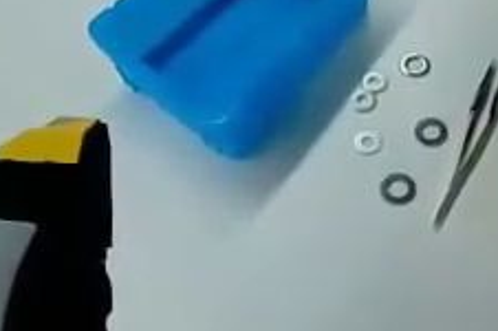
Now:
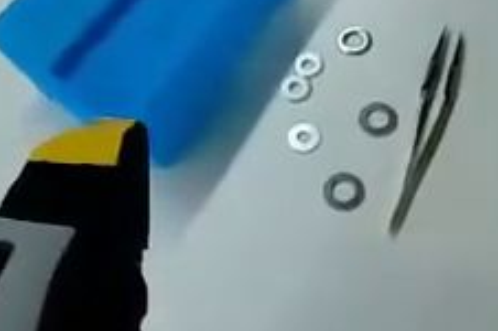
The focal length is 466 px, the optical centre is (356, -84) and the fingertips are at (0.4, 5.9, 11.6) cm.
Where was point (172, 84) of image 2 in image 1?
[256, 89]
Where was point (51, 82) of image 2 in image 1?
[144, 77]
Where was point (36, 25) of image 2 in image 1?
[130, 27]
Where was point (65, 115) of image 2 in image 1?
[152, 107]
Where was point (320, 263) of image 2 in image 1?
[372, 257]
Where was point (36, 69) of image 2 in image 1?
[129, 65]
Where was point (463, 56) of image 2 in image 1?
out of view
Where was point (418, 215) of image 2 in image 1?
[460, 213]
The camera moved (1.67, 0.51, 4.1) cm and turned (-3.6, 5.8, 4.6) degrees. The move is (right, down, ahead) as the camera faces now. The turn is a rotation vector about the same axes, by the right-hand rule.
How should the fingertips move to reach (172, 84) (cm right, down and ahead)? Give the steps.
In image 1: (256, 89)
Lens distortion: too large to triangulate
Estimated depth ~ 18.4 cm
Right of the camera ~ -8.1 cm
Down from the camera ~ 7.4 cm
From the fingertips = (right, down, depth) - fingertips = (-8.1, 7.4, 18.4) - (0.4, 5.9, 11.6) = (-8.5, 1.5, 6.8) cm
If I closed now, would that point be between the fingertips? no
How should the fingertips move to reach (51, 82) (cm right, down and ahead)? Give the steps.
In image 1: (144, 77)
Lens distortion: too large to triangulate
Estimated depth ~ 17.0 cm
Right of the camera ~ -13.9 cm
Down from the camera ~ 7.6 cm
From the fingertips = (right, down, depth) - fingertips = (-13.9, 7.6, 17.0) - (0.4, 5.9, 11.6) = (-14.3, 1.7, 5.4) cm
If I closed now, would that point be between the fingertips? no
